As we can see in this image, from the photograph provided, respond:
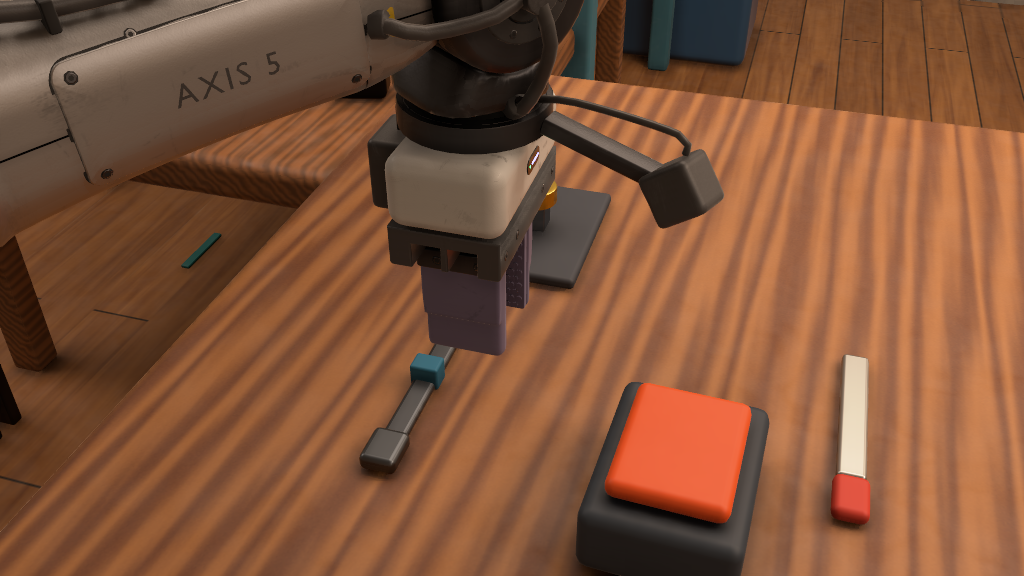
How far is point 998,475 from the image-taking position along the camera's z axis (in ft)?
1.986

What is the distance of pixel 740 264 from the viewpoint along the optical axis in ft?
2.595

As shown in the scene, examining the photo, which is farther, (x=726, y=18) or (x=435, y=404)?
(x=726, y=18)

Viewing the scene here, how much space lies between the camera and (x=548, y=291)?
76.2cm

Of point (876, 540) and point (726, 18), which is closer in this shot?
point (876, 540)

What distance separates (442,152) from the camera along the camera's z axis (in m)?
0.415

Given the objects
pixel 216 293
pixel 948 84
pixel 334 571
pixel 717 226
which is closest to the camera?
pixel 334 571

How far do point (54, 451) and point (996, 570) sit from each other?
1578 millimetres

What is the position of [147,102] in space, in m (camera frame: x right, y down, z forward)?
(-0.118, -0.060, 0.319)

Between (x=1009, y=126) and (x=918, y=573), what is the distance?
98.69 inches

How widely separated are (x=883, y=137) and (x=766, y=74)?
6.934 feet

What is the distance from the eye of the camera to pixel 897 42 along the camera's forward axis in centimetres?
318.1

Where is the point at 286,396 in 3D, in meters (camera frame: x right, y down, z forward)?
(-0.153, 0.073, 0.665)

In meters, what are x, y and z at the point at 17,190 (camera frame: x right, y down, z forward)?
(-0.153, -0.030, 0.305)

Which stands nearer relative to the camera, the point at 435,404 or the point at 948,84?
the point at 435,404

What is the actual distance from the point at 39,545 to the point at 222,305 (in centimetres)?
23.4

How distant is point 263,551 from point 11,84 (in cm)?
34.1

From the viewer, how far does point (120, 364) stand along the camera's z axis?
1894mm

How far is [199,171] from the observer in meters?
1.433

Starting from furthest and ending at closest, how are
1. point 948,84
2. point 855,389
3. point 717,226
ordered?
point 948,84 > point 717,226 > point 855,389

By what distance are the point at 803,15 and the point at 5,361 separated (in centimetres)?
269.5

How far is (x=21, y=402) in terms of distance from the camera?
5.931 ft

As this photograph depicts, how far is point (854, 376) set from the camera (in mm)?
668
